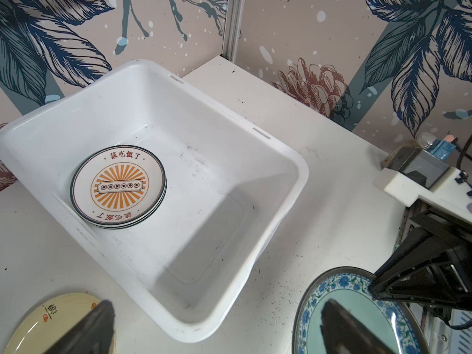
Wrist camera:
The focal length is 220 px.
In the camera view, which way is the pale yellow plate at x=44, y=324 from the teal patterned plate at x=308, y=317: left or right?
left

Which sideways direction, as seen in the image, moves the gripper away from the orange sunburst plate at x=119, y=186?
right

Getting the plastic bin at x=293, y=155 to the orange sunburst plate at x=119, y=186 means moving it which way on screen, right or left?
left

